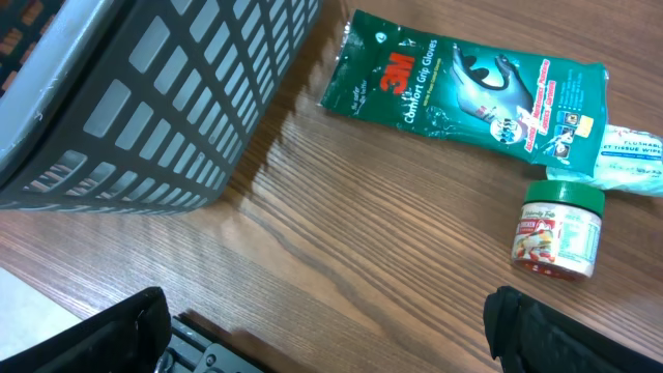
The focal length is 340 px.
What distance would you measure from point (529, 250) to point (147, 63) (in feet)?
1.115

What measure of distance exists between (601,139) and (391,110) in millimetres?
215

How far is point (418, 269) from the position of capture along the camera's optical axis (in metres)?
0.362

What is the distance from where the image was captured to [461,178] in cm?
38.2

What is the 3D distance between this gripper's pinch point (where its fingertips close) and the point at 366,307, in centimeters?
27.9

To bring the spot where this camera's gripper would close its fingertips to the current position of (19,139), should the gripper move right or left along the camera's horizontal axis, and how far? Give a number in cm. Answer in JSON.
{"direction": "left", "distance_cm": 10.8}

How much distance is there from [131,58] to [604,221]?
0.456m

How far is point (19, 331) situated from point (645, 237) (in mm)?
689

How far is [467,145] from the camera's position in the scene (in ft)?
1.280

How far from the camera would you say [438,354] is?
1.127 ft

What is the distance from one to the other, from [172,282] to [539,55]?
0.488 meters

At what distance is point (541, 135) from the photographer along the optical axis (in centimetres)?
34.8

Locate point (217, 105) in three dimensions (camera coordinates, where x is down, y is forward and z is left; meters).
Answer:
(-0.062, 0.252, 0.086)

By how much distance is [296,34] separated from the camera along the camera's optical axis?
35.3 centimetres

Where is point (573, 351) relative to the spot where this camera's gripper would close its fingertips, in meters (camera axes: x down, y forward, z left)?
(-0.001, -0.029, -0.049)

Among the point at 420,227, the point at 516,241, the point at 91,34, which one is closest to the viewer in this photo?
the point at 91,34

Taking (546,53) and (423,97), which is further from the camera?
(546,53)

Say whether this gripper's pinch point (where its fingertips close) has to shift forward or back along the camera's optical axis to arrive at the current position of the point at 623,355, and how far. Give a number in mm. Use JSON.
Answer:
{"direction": "back", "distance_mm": 36}

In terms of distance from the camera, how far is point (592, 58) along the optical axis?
410 millimetres

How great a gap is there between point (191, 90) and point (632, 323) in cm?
46.5

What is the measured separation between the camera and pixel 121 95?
0.157 m

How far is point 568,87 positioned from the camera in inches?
14.25

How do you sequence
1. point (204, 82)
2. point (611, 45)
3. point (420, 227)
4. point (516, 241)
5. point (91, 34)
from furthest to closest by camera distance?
point (611, 45), point (420, 227), point (516, 241), point (204, 82), point (91, 34)

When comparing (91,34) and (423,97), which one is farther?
(423,97)

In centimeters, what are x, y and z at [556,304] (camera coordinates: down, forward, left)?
(12.2, 35.0, -23.6)

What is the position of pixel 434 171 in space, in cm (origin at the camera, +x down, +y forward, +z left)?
(-1.8, 38.4, -11.7)

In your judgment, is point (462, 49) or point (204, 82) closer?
point (204, 82)
